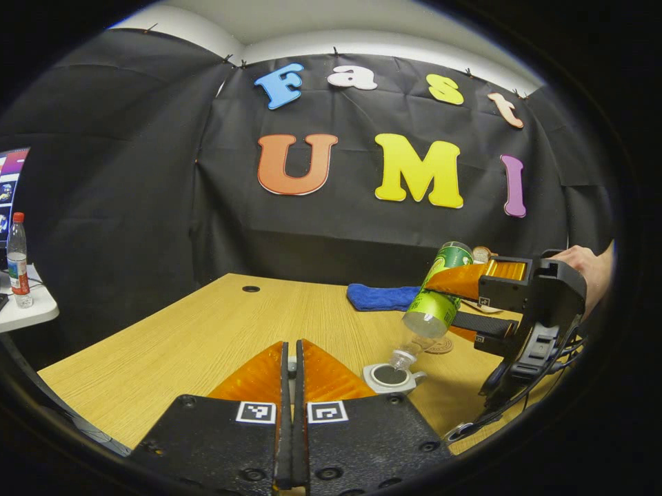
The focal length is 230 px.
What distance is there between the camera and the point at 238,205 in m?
0.74

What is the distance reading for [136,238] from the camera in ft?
1.64

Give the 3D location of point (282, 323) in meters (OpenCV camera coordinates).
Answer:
(-0.093, 0.174, 0.408)

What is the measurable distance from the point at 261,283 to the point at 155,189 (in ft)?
1.77

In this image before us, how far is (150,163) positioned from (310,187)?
594mm

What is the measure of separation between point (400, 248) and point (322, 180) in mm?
371

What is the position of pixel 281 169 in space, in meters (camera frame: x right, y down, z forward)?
(-0.173, -0.328, 0.737)

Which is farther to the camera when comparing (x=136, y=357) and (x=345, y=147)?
(x=345, y=147)

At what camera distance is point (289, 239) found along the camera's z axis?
0.73m

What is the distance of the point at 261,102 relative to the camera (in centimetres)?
73.3

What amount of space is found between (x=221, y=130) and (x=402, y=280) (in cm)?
98.9

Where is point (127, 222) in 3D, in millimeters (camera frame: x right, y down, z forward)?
(-637, -100, 464)

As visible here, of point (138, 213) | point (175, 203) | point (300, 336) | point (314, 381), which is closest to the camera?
point (314, 381)

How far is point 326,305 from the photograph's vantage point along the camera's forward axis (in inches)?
21.22

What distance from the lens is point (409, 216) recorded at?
0.70 meters

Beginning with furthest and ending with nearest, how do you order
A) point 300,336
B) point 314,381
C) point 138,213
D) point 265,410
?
1. point 138,213
2. point 300,336
3. point 314,381
4. point 265,410

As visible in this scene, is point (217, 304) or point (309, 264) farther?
point (309, 264)

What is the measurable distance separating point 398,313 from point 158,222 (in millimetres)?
830

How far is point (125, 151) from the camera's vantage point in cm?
39.8

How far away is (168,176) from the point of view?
0.59m

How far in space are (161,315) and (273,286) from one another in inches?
14.30

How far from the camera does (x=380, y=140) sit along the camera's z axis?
69.6cm
